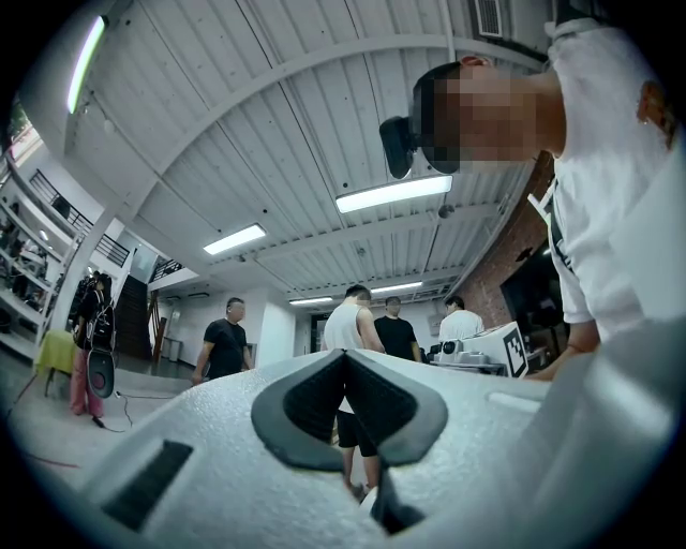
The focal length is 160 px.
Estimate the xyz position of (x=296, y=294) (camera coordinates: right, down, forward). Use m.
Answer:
(-1.377, 0.681, 4.643)

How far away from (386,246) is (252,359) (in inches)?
150.39

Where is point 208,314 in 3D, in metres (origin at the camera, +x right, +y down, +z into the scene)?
(-3.976, 1.287, 3.899)

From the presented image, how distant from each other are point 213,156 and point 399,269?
388.0 centimetres

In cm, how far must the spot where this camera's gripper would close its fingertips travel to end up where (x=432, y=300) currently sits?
594.2

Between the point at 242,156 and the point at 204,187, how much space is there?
769 millimetres

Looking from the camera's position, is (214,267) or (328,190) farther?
(214,267)

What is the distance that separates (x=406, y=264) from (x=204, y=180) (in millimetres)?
3883

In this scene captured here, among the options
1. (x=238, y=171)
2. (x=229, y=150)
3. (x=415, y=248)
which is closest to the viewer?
(x=229, y=150)

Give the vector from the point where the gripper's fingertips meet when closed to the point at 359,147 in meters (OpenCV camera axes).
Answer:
(0.159, -1.311, 1.296)

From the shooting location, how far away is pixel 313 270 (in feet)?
11.804

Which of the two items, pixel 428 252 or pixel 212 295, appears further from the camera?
pixel 212 295

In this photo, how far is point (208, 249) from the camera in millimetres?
2013

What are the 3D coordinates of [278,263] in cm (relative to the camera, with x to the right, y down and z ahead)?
(-135.6, -16.8, 324.5)

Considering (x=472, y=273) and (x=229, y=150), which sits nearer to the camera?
(x=229, y=150)

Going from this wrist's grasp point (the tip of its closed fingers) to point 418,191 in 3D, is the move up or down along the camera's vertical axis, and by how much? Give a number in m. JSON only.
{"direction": "up", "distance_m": 0.841}

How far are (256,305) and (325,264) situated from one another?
2.096 meters

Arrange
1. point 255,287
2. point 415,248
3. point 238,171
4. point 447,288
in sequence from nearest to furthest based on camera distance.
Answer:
point 238,171 < point 415,248 < point 255,287 < point 447,288

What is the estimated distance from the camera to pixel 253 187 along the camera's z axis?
1.710 meters

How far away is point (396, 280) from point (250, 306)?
149.28 inches

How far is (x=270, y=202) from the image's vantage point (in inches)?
76.12

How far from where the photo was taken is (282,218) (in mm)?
2199

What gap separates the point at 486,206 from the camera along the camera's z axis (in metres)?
1.935

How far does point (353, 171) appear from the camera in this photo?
5.388 feet

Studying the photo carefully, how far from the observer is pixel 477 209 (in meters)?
1.971

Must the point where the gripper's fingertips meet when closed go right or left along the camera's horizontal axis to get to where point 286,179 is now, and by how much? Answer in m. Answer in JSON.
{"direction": "left", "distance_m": 0.663}

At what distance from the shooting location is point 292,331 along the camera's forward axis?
15.286ft
